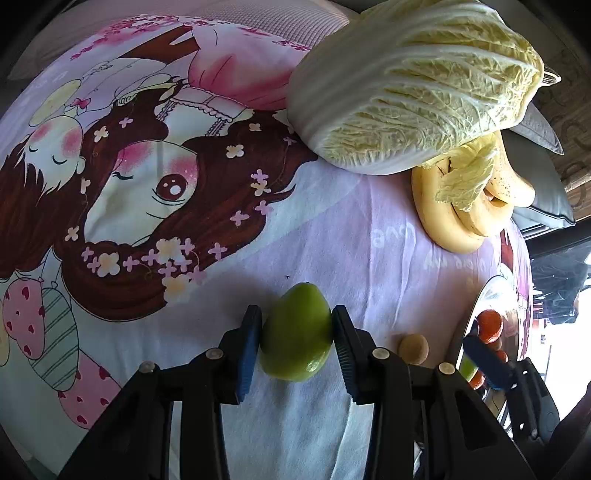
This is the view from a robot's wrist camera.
Which way across the photo must the pink cartoon-print cloth at (183, 207) be dragged so that it reaches the green fruit at (296, 337)? Answer right or left. Right.
Down or up in the picture: which way must the pink cartoon-print cloth at (183, 207) go to end up at the green fruit at (296, 337)? Down.
With fingers that open to 2 centimetres, is the green fruit at (296, 337) narrow enough for the gripper to close around it? (Y/N) N.
